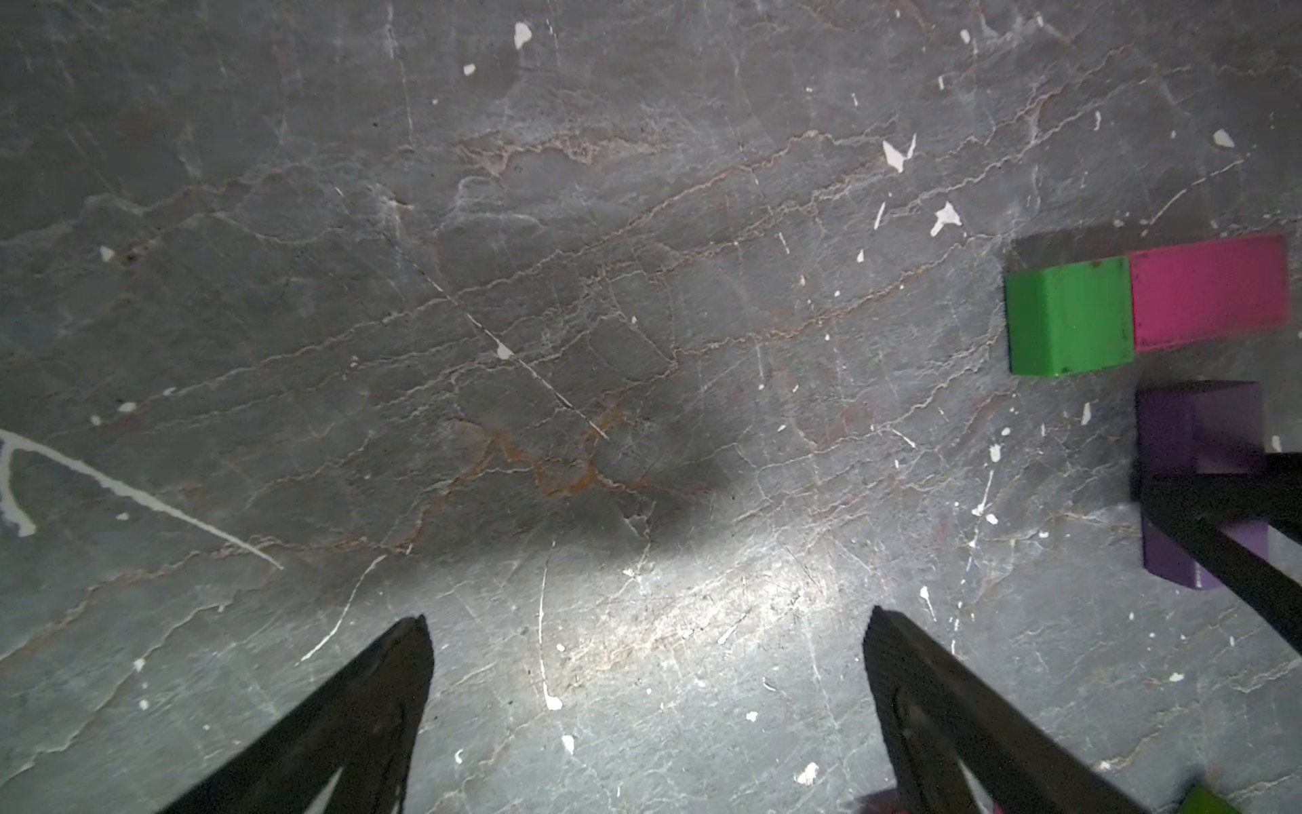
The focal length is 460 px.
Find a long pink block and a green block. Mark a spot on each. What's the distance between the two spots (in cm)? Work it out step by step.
Long pink block: pixel (1177, 286), depth ~ 13.8 cm
Green block: pixel (1069, 303), depth ~ 13.3 cm
Offset in the image plane ~ 3.9 cm
Depth offset = 13.8 - 13.3 = 0.5 cm
Distance = sqrt(offset in the image plane**2 + depth offset**2) = sqrt(3.9**2 + 0.5**2) = 3.9 cm
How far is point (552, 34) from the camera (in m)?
0.12
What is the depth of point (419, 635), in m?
0.09
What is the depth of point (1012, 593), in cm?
15.3
